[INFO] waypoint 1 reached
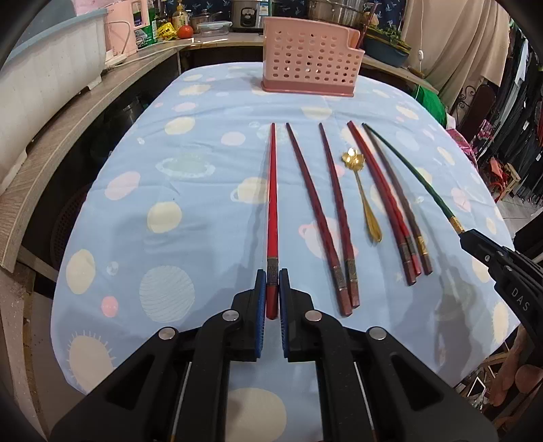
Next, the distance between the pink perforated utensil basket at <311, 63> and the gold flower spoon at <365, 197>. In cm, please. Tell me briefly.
They're about 26.3cm apart.
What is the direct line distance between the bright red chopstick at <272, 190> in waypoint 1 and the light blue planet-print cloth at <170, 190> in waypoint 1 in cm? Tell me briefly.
They're about 10.2cm apart.
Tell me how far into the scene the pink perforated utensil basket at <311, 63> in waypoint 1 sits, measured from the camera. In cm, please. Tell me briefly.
28.2cm from the camera.
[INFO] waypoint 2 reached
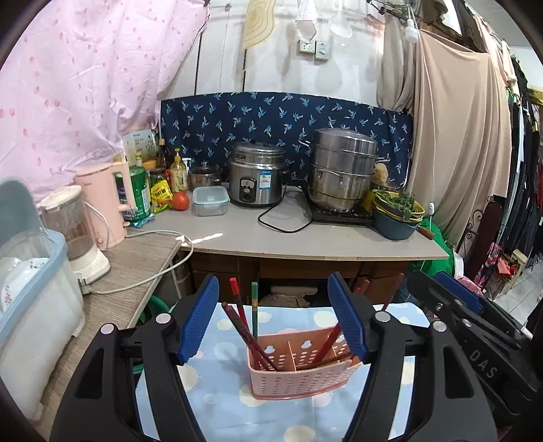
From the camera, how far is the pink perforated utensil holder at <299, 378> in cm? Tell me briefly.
22.1cm.
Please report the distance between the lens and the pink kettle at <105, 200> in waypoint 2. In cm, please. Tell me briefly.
45.8cm from the camera.
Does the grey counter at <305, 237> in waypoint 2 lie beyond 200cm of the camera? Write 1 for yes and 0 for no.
0
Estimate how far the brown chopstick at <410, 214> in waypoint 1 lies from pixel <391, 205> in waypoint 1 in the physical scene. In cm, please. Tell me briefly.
Somewhere around 2.7cm.
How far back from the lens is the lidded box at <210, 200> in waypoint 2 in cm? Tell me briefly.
I'd estimate 78.3cm.
